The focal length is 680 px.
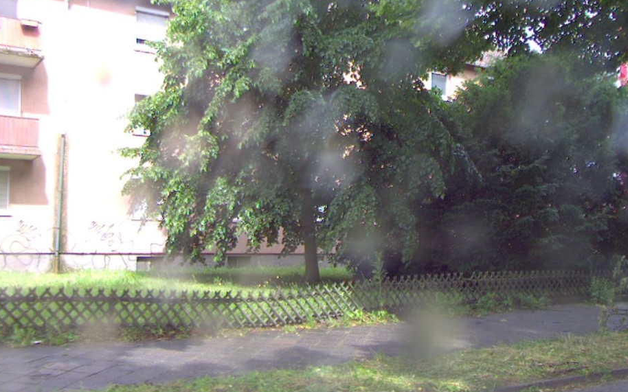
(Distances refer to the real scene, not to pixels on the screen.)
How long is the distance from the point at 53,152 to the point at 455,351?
54.1 ft

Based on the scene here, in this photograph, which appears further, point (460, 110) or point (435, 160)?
point (460, 110)

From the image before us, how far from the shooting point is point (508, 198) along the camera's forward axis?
654 inches

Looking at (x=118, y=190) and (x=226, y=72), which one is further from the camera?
(x=118, y=190)

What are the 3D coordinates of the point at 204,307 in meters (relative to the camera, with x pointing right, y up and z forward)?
(-1.62, -1.57, 9.78)

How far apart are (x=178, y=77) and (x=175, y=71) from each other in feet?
10.8

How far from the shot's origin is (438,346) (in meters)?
8.73

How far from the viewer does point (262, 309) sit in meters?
10.3

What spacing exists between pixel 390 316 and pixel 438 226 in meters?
6.04

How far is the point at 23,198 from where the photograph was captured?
2034 centimetres

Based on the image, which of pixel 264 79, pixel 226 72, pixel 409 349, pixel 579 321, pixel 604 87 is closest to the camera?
pixel 409 349

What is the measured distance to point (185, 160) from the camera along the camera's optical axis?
14.9 meters

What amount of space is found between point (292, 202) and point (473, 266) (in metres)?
4.58

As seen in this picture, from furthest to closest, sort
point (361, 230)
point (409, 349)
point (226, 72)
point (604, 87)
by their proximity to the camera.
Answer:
point (604, 87)
point (361, 230)
point (226, 72)
point (409, 349)

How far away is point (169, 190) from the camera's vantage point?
1663 cm

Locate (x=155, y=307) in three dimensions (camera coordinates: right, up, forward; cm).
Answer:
(-228, -154, 951)

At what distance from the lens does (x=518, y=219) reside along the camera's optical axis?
638 inches

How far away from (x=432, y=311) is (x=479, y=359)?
4602 millimetres

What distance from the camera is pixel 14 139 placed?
756 inches

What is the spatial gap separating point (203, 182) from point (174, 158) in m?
1.67

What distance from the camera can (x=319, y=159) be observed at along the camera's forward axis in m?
15.3

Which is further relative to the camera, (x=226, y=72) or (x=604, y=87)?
(x=604, y=87)

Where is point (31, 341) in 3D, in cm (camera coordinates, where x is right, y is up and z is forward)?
(-350, -173, 804)
